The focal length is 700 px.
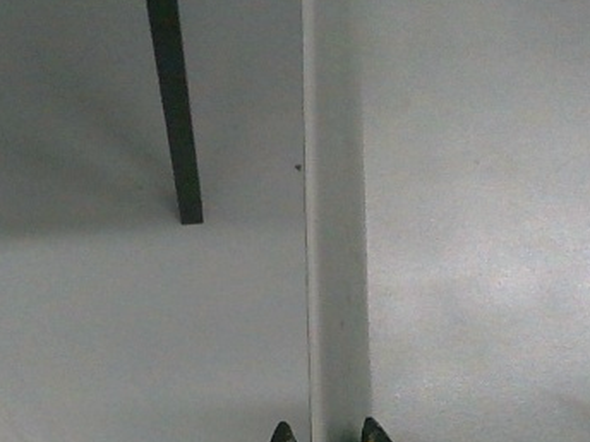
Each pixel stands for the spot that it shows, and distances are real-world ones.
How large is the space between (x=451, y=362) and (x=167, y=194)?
3.359 feet

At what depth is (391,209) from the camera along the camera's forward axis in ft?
0.390

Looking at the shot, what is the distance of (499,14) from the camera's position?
0.132 metres

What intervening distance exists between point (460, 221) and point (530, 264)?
1.3 centimetres

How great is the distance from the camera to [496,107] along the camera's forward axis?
4.96 inches

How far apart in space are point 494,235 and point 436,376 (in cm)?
2.6

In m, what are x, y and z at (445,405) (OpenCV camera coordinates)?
(0.023, 0.029, 0.107)

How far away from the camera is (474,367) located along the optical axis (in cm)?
10.9

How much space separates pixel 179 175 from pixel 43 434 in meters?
0.410

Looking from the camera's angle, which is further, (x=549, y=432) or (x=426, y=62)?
(x=426, y=62)

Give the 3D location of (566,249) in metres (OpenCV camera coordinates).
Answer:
(0.045, 0.005, 0.117)

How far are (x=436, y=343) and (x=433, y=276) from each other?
11 mm

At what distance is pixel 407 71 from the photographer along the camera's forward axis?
0.127m

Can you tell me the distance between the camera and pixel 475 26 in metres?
0.131

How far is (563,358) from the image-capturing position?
4.30 inches

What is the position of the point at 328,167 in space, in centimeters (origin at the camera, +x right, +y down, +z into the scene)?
(0.5, -0.8, 10.0)

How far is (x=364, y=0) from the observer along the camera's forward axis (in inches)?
4.85

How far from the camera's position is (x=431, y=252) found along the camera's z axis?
0.115 metres
